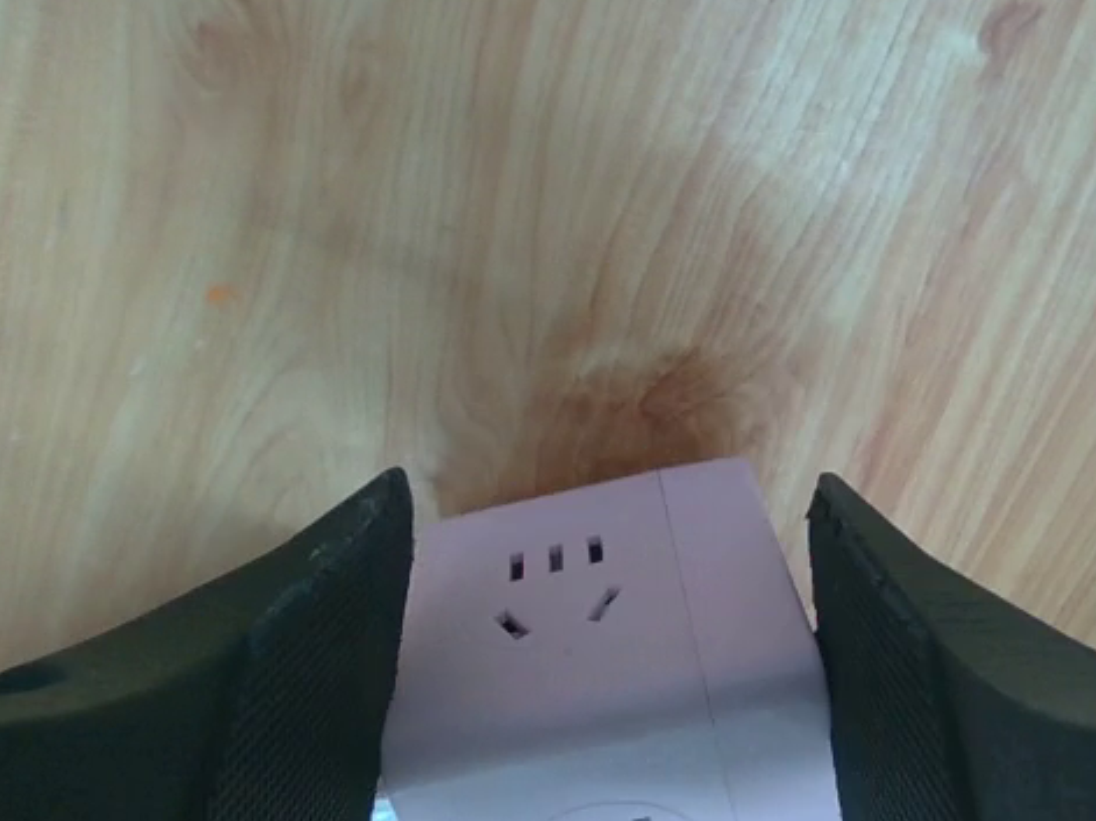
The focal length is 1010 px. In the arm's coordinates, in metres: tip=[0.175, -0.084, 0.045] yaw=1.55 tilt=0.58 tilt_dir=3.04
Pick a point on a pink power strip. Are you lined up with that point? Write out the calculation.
Pink power strip: at (606, 733)
Going straight down, the gripper lands at: (616, 483)
Offset right in the picture ≈ -0.002 m
Offset up in the picture ≈ -0.015 m
Picture right, in the arm's axes = (cos(yaw), sin(yaw)) = (cos(1.55), sin(1.55)) = (0.021, 1.000)
Picture up, in the arm's axes = (-sin(yaw), cos(yaw)) = (-1.000, 0.021)
Move = offset right * picture right + offset up * picture up = -0.002 * (0.021, 1.000) + (-0.015) * (-1.000, 0.021) = (0.015, -0.002) m
Goal = tip + move = (0.175, -0.084) + (0.015, -0.002) = (0.190, -0.086) m
Length of the move = sqrt(0.015^2 + (-0.002)^2) = 0.015 m
Lined up (within 0.02 m)? 0.015 < 0.02, so yes
